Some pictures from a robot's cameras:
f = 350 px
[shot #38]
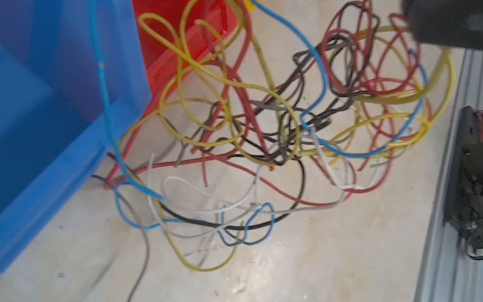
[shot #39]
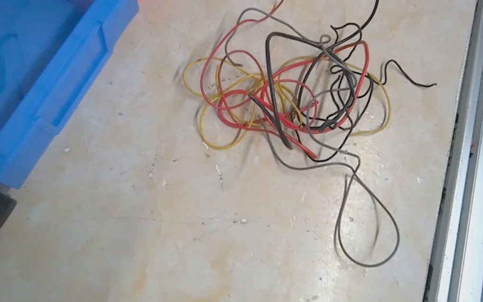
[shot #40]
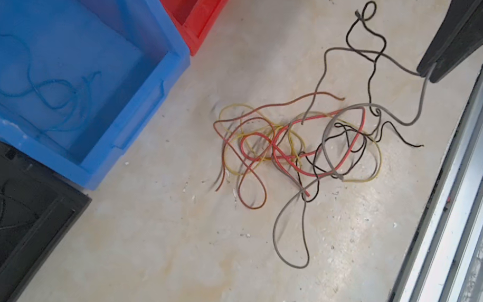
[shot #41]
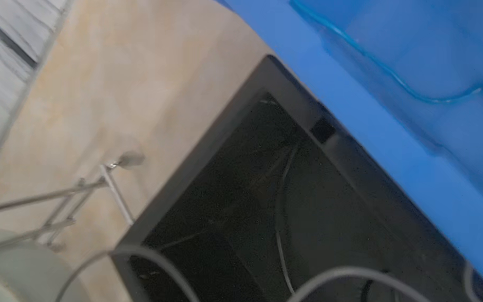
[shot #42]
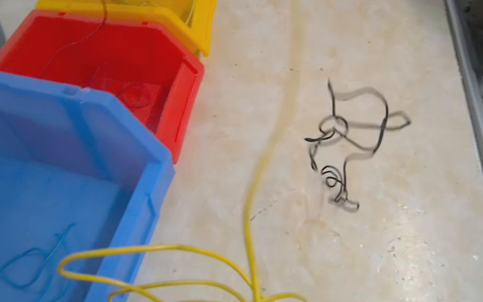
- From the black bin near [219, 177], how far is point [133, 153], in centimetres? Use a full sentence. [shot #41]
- The segment joining the black bin near [219, 177] and point [133, 153] has a length of 11.7 cm.
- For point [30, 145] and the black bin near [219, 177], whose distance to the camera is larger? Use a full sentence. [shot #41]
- Of point [30, 145] and the black bin near [219, 177], the more distant from the viewpoint is point [30, 145].
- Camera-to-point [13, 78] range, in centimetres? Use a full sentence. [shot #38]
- The camera sees point [13, 78] at a depth of 22.0 cm.
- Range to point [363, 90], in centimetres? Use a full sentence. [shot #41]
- The range from the camera to point [363, 90] is 8.1 cm.
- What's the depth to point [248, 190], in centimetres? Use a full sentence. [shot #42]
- Along the camera's viewing axis, point [248, 190] is 33.7 cm out.
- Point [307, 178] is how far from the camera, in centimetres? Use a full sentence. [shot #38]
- The image puts point [307, 178] at a depth of 33.2 cm.
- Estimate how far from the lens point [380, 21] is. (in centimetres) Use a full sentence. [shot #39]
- The distance between the lens and point [380, 21] is 34.2 cm.
